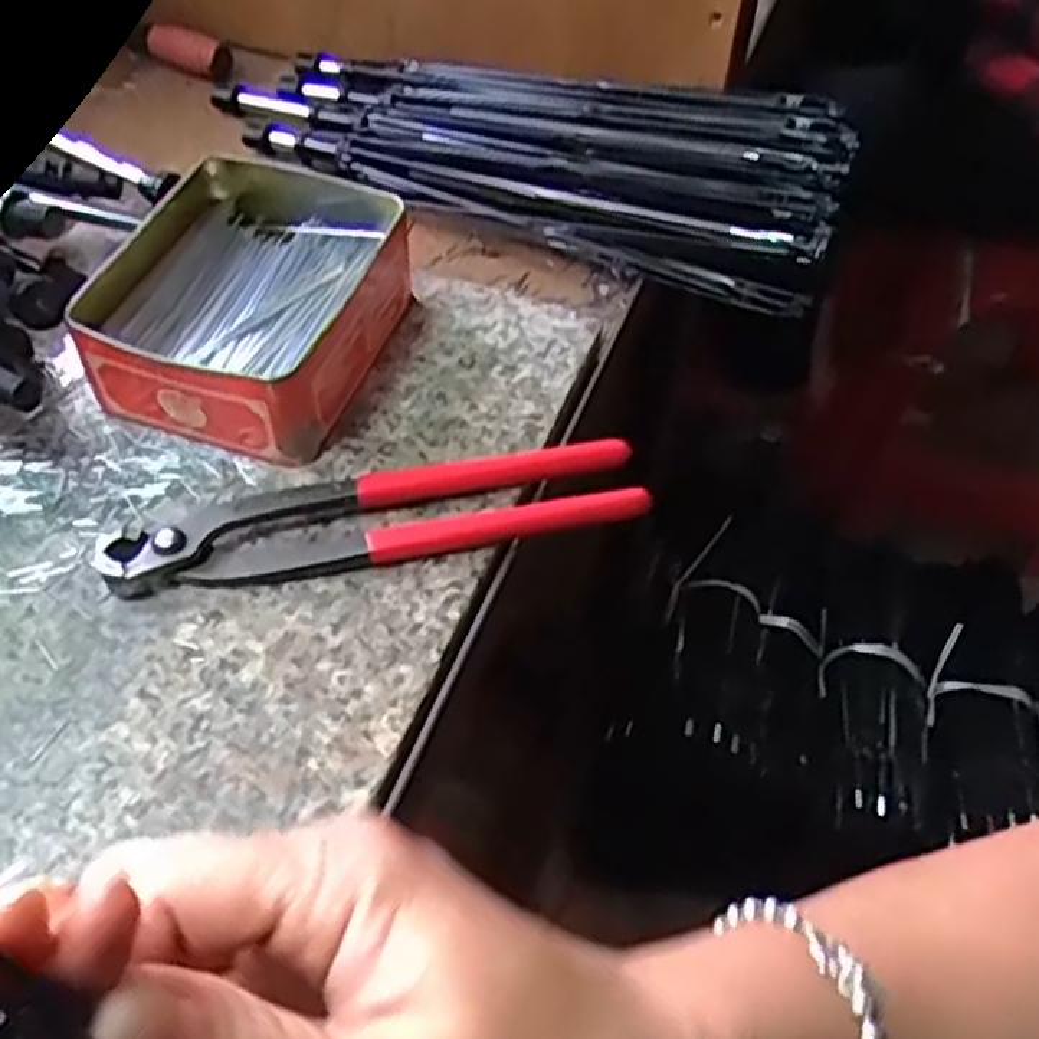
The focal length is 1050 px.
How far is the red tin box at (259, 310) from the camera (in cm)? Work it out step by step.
Edges: (98, 268), (381, 352)
Real span parallel to the image plane ≈ 12.0 cm
Span in pixels = √((381 − 98)² + (352 − 268)²) = 295 px
Depth = focal length × real span / span in pixels = 1050 × 12.0 / 295 = 42.7 cm
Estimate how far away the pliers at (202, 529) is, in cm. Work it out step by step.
Edges: (98, 575), (641, 487)
Real span parallel to the image plane ≈ 20.4 cm
Span in pixels = √((641 − 98)² + (575 − 487)²) = 550 px
Depth = focal length × real span / span in pixels = 1050 × 20.4 / 550 = 38.9 cm
